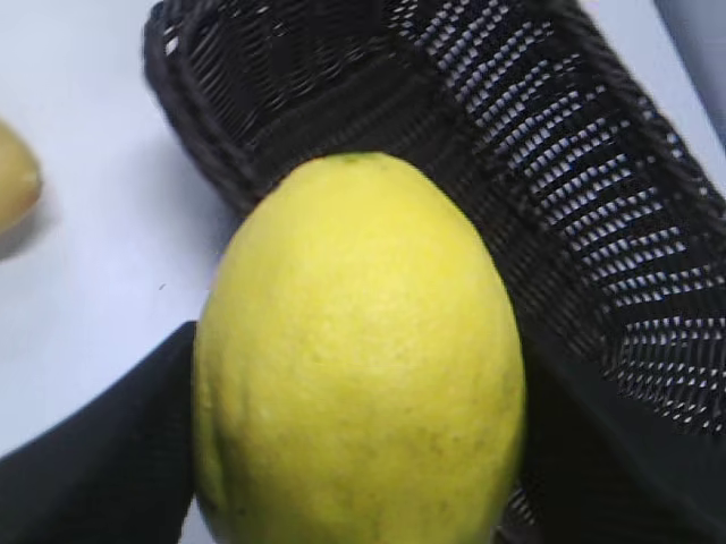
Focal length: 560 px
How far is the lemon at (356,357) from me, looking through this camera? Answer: 8 centimeters.
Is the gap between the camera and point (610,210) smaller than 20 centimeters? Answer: No.
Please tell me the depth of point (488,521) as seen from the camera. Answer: 9 centimeters.
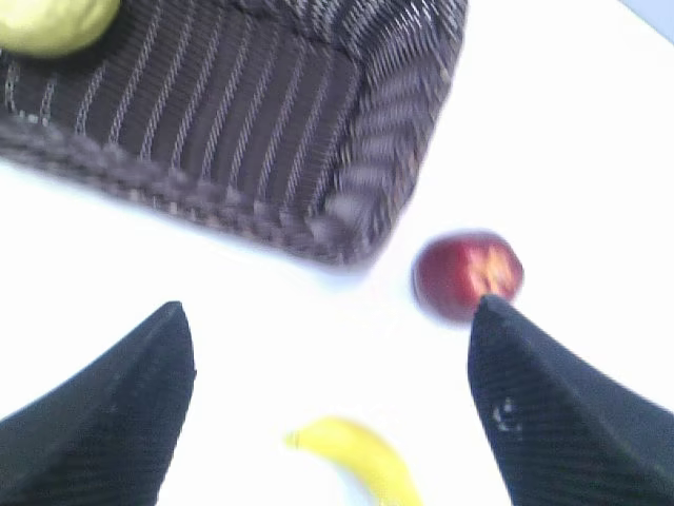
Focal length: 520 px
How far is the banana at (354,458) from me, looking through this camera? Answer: 36 centimeters.
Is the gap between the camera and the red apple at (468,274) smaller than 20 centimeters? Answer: No.
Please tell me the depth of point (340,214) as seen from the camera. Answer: 35 centimeters.
